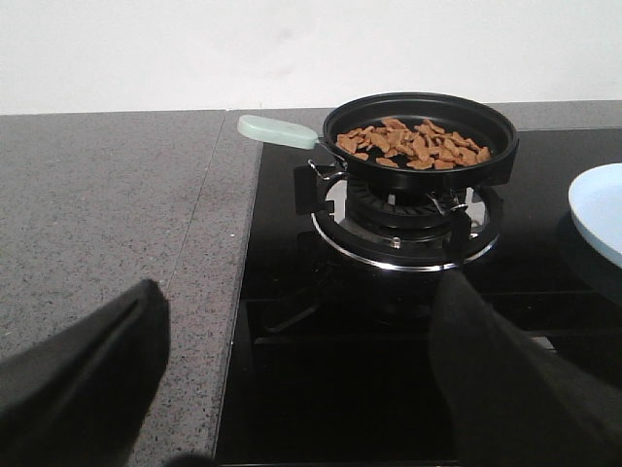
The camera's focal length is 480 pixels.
Q: Work out how far the point at (348,337) is from the point at (457,126). (Unit: centimeters)
A: 24.0 centimeters
Q: Estimate the distance that separates the point at (352,329) and the point at (338,225). (Unit: centimeters)
A: 10.8 centimeters
Q: Estimate depth: the point at (185,368). (Unit: centimeters)
A: 32.8 centimeters
Q: Where along the depth axis is the point at (352,329), counting from the camera, in centimeters?
A: 34.7 centimeters
Q: Looking at this photo, what's the depth of the point at (565,394), in centimeters?
A: 7.2 centimeters
Q: depth check: the point at (348,337) beyond the point at (457,126)? (yes/no)
A: No
